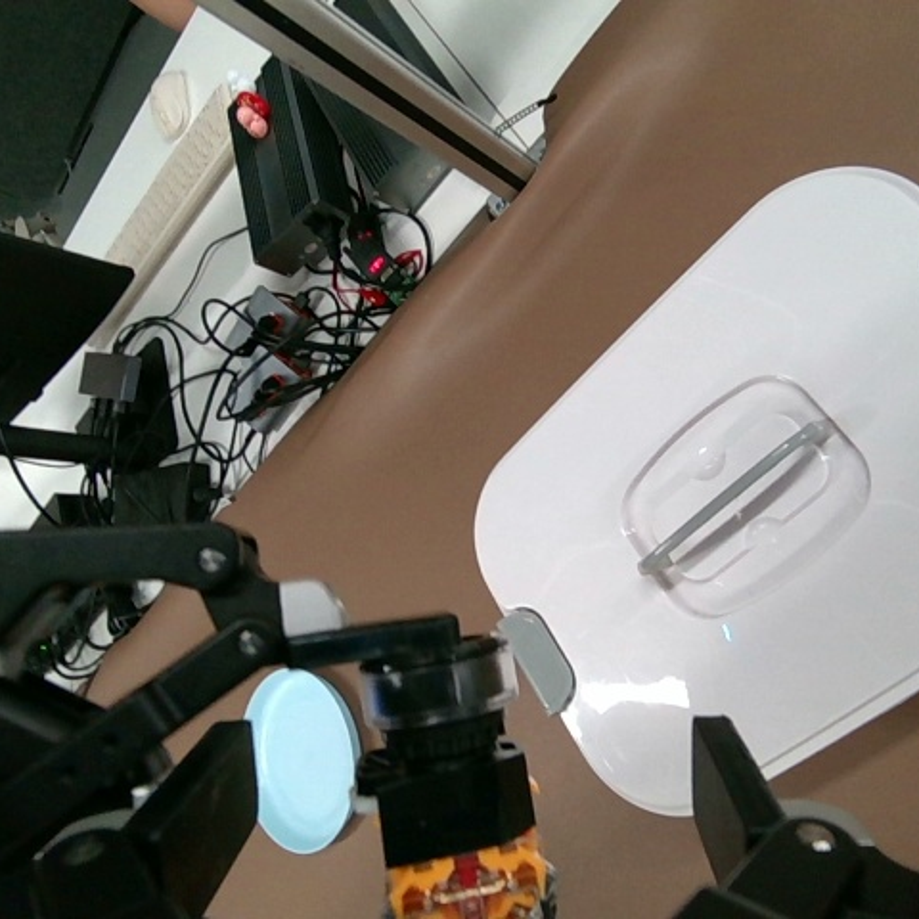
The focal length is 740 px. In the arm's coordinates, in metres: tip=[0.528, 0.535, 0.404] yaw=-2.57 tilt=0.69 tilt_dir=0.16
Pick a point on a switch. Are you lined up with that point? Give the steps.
Switch: pixel (456, 776)
Where the gripper would land, going straight down: (474, 732)
Offset right in the image ≈ 0.013 m (measured in the arm's xy plane; from this camera angle, the point appears left of the landing spot)
Offset up in the image ≈ -0.002 m
Image right, in the arm's axes = (cos(yaw), sin(yaw)) = (cos(-2.57), sin(-2.57)) = (-0.841, -0.541)
Image up, in the arm's axes = (-sin(yaw), cos(yaw)) = (0.541, -0.841)
Move = offset right * image right + offset up * image up = 0.013 * (-0.841, -0.541) + (-0.002) * (0.541, -0.841) = (-0.012, -0.005) m
Goal = tip + move = (0.528, 0.535) + (-0.012, -0.005) = (0.516, 0.530) m
Length of the move = sqrt((-0.012)^2 + (-0.005)^2) = 0.013 m
Lined up (within 0.02 m)? 0.013 < 0.02, so yes
